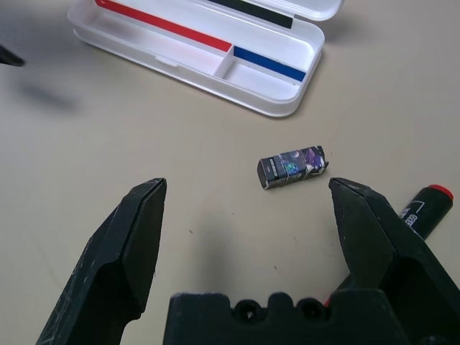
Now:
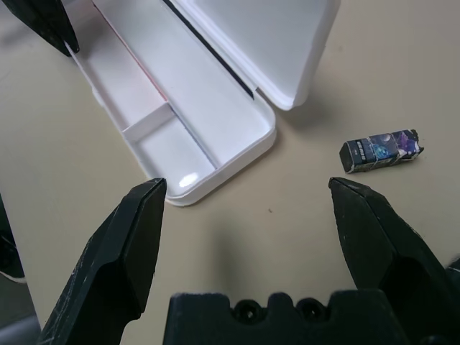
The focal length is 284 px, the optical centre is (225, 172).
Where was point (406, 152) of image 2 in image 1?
[313, 167]
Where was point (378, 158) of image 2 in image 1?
[289, 174]
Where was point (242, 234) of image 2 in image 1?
[163, 256]
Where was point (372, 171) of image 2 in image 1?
[286, 186]
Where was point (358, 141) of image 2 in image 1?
[270, 159]
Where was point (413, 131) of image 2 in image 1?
[319, 147]
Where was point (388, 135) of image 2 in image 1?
[297, 152]
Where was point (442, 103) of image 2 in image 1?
[343, 121]
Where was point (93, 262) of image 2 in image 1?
on the gripper
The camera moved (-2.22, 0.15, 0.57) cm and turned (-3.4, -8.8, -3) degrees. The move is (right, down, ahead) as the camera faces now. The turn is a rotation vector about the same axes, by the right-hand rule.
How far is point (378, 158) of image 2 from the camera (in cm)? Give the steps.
Match in image 1: (289, 174)
Lens distortion: small
With the camera's turn undone = (289, 174) rotated by (3.4, 8.8, 3) degrees = (337, 161)
Parallax in x = 337 - 378 = -41 px
Pixels from centre = 337 - 225 = 112 px
Depth = (focal length * move right - pixels from centre * move ahead) / parallax = (284 * (-2.22) - 112 * 0.57) / (-41) = (-630.48 - 63.84) / (-41) = -694.32 / (-41) = 16.9 cm
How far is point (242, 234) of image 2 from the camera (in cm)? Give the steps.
Match in image 1: (163, 256)
Lens distortion: small
With the camera's turn undone = (163, 256) rotated by (3.4, 8.8, 3) degrees = (204, 234)
Parallax in x = 204 - 242 = -38 px
Pixels from centre = 204 - 225 = -21 px
Depth = (focal length * move right - pixels from centre * move ahead) / parallax = (284 * (-2.22) - (-21) * 0.57) / (-38) = (-630.48 - (-11.97)) / (-38) = -618.51 / (-38) = 16.3 cm
